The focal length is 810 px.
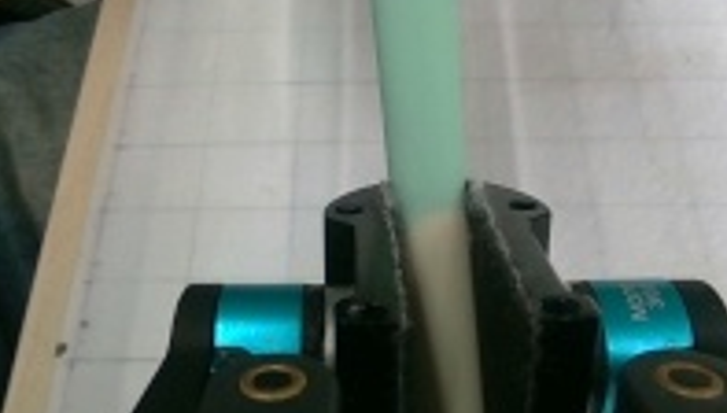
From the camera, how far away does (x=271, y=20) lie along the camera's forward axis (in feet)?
0.758

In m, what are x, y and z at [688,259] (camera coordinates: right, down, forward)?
(0.074, 0.012, 0.185)

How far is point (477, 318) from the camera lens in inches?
3.77

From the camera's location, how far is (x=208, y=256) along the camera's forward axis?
189 mm

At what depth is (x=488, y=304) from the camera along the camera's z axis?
92 millimetres

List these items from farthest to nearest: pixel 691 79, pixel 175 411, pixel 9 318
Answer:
pixel 9 318 → pixel 691 79 → pixel 175 411

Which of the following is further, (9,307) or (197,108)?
(9,307)

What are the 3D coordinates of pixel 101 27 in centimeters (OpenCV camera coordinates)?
(-7.6, -5.2, 23.3)

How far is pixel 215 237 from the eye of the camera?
19.2cm

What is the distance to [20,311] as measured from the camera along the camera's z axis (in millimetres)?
299

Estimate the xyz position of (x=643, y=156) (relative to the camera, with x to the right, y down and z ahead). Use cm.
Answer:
(6.9, -1.2, 20.1)

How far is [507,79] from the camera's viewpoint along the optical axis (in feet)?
0.708

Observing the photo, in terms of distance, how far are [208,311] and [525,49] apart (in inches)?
6.27

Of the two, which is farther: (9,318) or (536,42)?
(9,318)

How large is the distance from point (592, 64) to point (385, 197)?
0.130 m

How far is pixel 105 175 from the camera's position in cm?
20.3

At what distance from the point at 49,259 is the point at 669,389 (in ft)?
0.522

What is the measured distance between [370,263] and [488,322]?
0.052 ft

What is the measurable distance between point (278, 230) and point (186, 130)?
0.040 meters

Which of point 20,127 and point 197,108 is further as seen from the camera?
point 20,127

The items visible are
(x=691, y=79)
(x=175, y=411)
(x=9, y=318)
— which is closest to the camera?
(x=175, y=411)

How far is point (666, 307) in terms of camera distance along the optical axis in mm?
81
